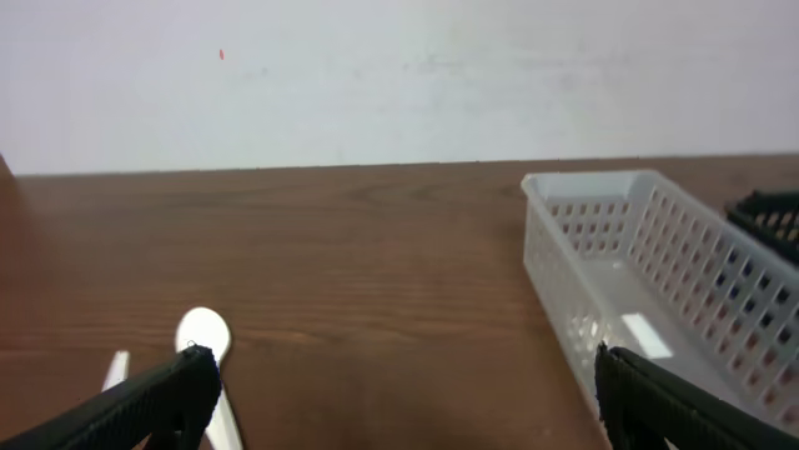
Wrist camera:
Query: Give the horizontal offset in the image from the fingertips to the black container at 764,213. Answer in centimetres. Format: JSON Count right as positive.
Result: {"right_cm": 30.3}
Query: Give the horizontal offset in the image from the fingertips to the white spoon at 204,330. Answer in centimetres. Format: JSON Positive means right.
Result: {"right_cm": -15.9}
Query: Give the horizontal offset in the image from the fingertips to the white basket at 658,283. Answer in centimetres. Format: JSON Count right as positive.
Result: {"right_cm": 22.6}
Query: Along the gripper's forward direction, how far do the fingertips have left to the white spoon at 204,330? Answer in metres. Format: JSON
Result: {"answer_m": 0.182}
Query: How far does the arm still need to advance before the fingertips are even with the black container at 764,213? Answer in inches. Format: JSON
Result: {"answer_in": 9.3}
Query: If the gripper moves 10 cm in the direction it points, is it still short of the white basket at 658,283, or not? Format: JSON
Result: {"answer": true}
